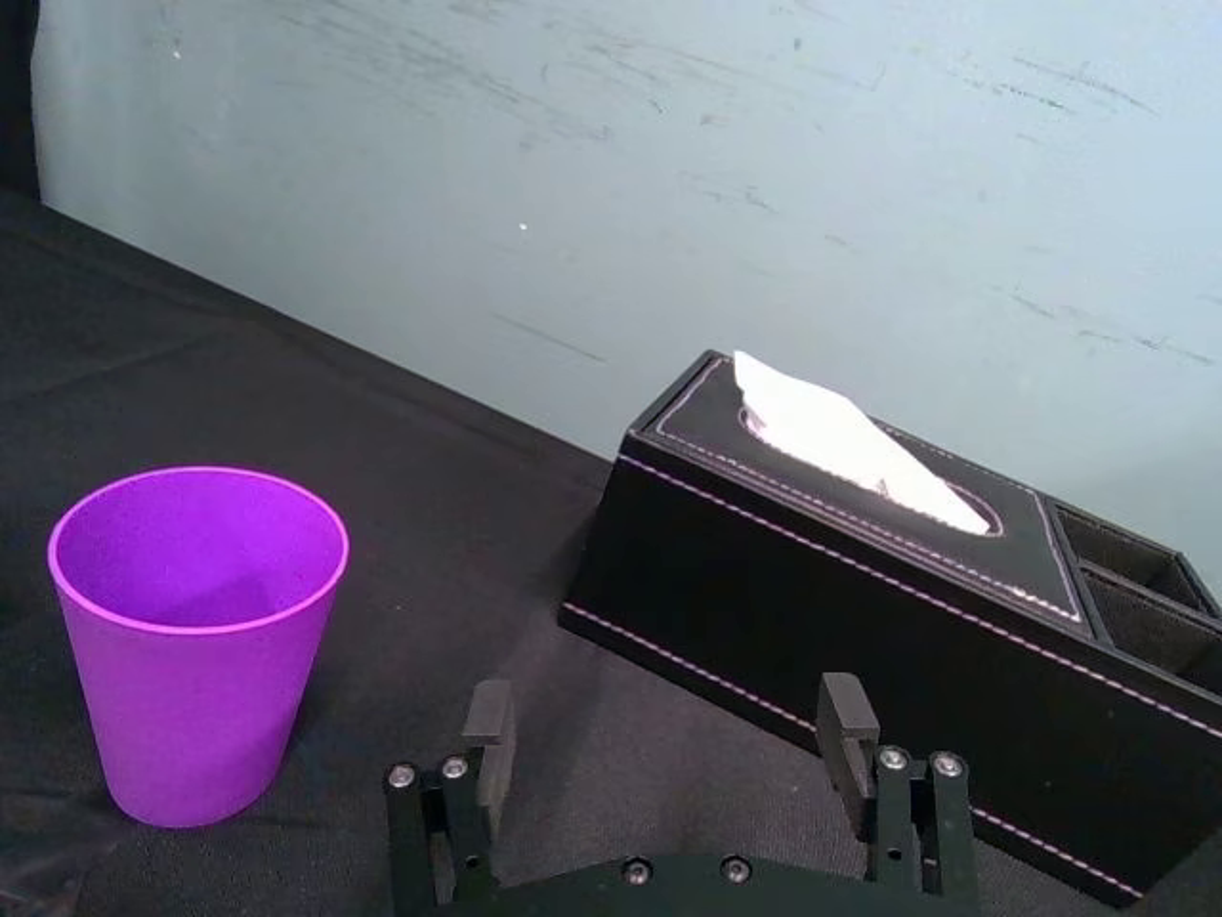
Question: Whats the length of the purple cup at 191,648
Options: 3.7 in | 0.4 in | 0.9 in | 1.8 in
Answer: 3.7 in

